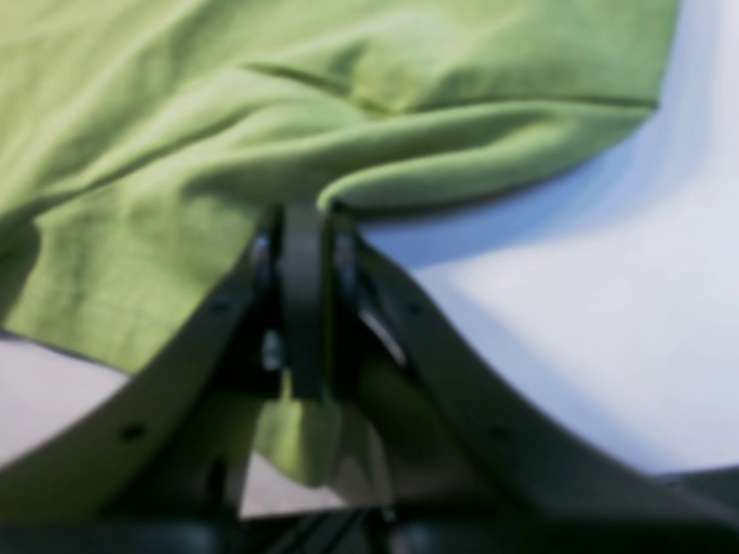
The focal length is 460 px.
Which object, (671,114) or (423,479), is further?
(671,114)

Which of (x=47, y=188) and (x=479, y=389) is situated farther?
(x=47, y=188)

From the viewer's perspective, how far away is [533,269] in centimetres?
11.5

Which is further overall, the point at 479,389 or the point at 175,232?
the point at 175,232

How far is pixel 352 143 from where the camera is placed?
11.5 cm

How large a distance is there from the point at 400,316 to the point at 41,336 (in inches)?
4.66

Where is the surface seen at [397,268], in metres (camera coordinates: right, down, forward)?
(0.005, -0.002, 0.096)

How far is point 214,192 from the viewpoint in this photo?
122 mm

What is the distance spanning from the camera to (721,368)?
10.5 centimetres

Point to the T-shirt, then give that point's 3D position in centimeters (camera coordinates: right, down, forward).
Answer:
[251, 133], at (-3.2, -3.8, 12.1)

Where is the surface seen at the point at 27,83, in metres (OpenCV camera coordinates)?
(-0.126, -0.071, 0.156)

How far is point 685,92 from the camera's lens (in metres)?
0.11

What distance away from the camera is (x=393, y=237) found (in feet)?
0.38

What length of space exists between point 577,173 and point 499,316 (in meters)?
0.04

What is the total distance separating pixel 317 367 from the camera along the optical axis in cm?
9.5

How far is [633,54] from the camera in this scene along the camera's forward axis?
10.9cm

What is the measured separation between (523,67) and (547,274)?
48 millimetres

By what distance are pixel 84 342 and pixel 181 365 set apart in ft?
0.26
